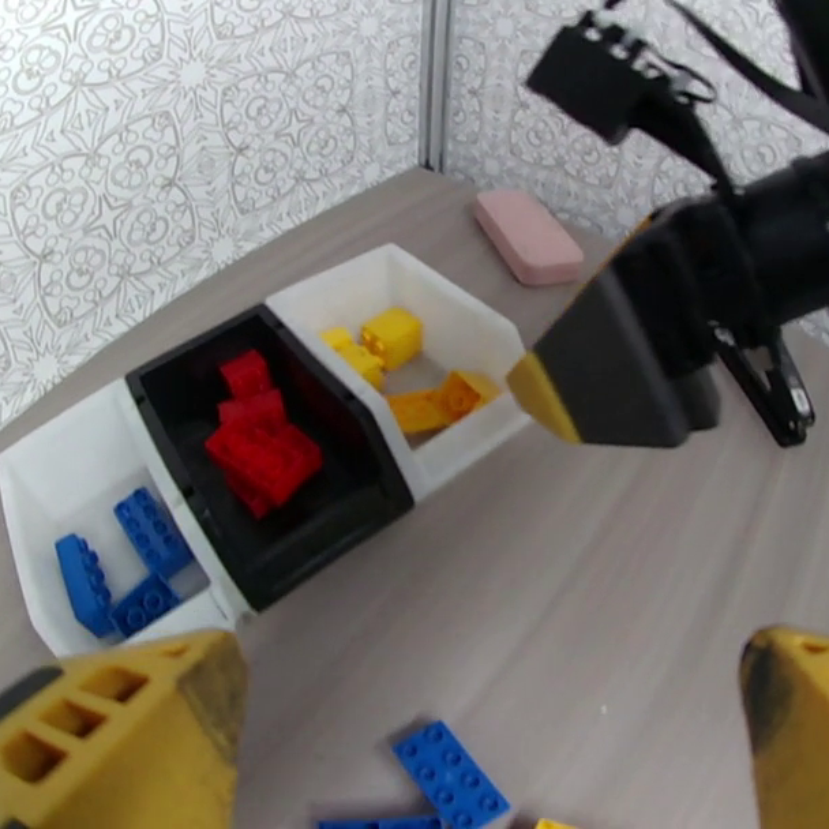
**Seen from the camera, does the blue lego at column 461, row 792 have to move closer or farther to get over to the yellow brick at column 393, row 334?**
farther

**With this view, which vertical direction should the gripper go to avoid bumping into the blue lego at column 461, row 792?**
up

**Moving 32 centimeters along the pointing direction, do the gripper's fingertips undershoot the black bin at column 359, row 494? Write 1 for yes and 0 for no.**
0

